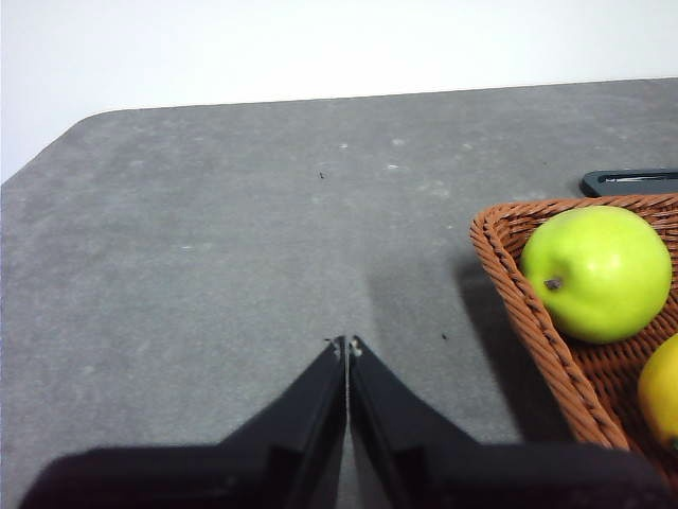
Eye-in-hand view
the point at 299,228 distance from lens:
415 mm.
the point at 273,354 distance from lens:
293 mm.
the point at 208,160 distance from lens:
545 mm.
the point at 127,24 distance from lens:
644 mm.
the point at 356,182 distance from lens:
486 mm.
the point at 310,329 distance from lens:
310 mm.
